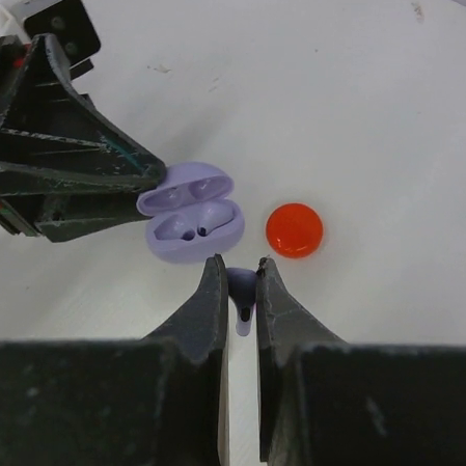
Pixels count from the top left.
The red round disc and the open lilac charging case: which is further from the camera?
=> The red round disc
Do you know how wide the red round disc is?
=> 5 cm
